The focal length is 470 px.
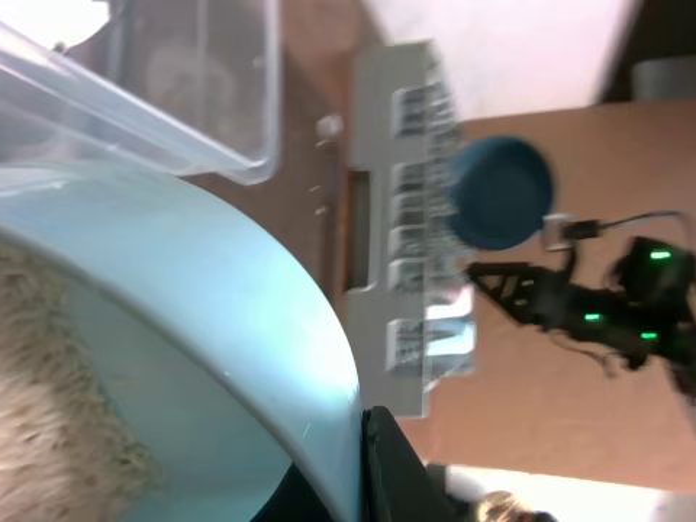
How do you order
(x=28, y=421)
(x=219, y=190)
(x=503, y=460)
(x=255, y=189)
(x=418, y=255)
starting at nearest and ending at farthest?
1. (x=28, y=421)
2. (x=219, y=190)
3. (x=255, y=189)
4. (x=418, y=255)
5. (x=503, y=460)

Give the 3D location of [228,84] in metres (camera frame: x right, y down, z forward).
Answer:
(-0.050, -0.074, 0.198)

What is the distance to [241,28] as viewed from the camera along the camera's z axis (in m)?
0.198

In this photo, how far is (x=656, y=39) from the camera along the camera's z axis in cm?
83.2

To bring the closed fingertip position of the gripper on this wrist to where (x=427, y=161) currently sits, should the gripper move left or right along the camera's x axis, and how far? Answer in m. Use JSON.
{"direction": "right", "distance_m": 0.094}

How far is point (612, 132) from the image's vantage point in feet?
3.314

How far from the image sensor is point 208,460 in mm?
141

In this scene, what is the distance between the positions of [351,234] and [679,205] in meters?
0.773

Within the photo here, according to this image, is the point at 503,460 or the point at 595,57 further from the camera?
the point at 503,460

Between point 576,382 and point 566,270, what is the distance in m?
0.616

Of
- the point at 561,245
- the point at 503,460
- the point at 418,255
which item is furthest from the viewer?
the point at 503,460

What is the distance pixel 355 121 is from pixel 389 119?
43mm

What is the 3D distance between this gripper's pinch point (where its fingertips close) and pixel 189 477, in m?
0.073

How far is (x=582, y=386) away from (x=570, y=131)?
55.8 centimetres

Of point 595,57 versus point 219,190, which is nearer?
point 219,190

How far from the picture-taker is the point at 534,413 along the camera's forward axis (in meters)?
1.015

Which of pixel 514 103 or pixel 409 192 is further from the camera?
pixel 514 103

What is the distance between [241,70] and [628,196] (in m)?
1.020

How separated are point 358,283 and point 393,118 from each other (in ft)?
0.679

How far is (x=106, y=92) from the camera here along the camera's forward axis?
118 mm

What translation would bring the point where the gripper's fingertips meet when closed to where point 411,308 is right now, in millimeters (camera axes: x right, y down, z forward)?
(73, 21, 453)

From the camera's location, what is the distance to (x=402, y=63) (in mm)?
583

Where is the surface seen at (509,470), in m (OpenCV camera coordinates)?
(0.353, 0.458, 1.020)

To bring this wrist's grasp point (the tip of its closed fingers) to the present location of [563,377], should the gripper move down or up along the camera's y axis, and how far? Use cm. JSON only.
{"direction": "down", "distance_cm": 21.7}

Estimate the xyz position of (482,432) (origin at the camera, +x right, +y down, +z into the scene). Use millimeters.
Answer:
(299, 384, 1046)

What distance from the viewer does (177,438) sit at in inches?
5.50

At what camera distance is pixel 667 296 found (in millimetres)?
481
